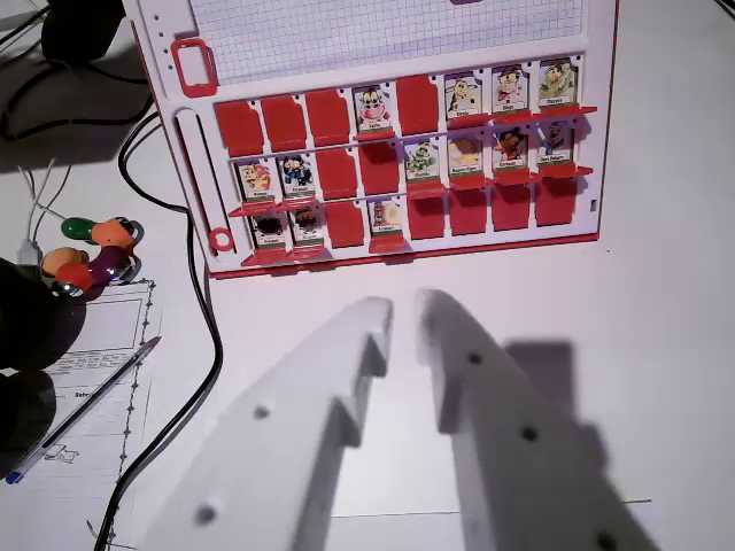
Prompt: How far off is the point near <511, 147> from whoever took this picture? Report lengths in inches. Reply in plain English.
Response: The point near <511, 147> appears at a camera distance of 11.2 inches.

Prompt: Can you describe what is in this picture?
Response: A robot gripper reaches over a white surface toward a red and white game board with character cards, with cables, a pen and printed paper on the left.

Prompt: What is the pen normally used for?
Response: Writing or drawing

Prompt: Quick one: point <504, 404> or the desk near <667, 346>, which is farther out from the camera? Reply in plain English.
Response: In this photo, of the desk near <667, 346> and point <504, 404>, the more distant one is the desk near <667, 346>.

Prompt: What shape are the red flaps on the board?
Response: They are roughly rectangular.

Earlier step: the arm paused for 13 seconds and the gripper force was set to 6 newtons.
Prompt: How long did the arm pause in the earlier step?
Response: 13 seconds

